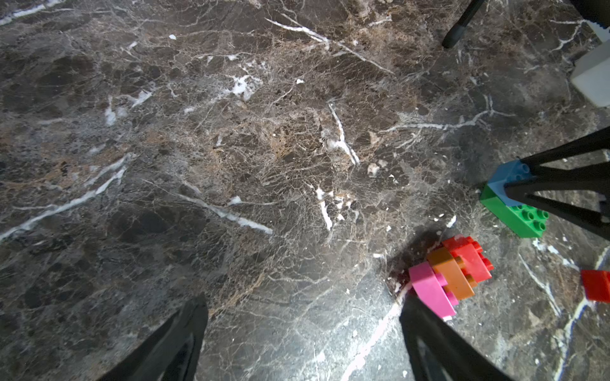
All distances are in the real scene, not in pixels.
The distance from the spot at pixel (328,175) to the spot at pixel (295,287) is 103 mm.
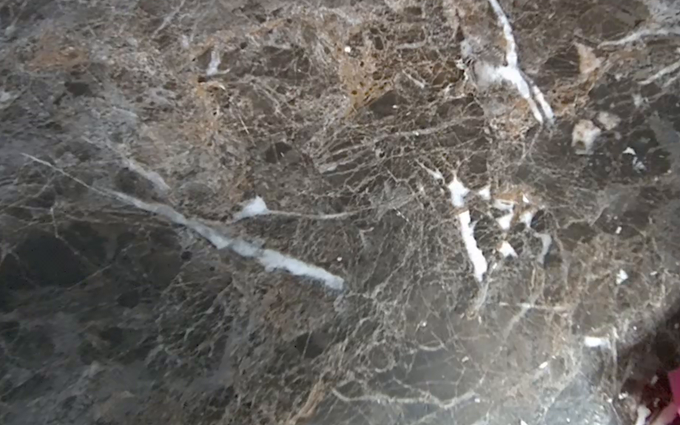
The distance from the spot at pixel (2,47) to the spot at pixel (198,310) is 113 mm.
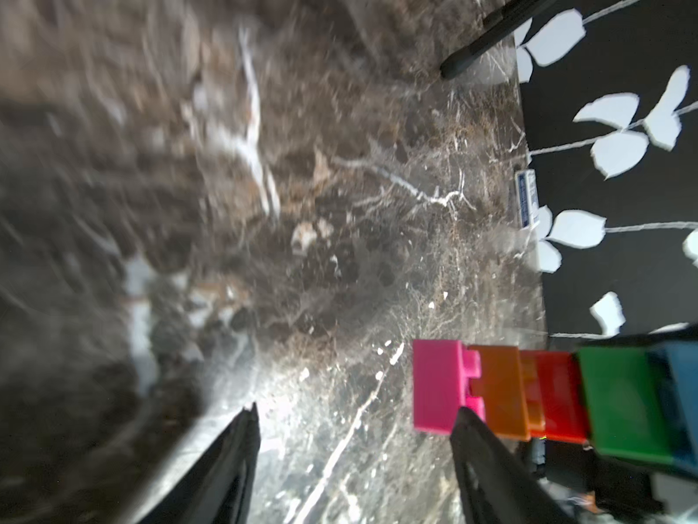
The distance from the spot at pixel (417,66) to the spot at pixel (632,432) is 249 mm.
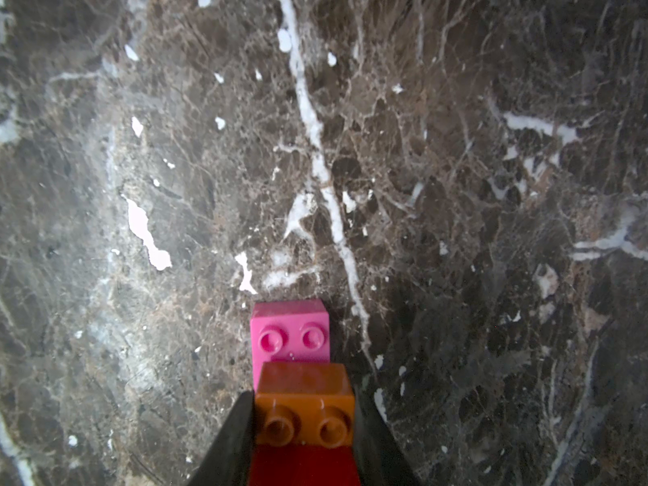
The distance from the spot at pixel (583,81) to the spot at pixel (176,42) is 184 mm.
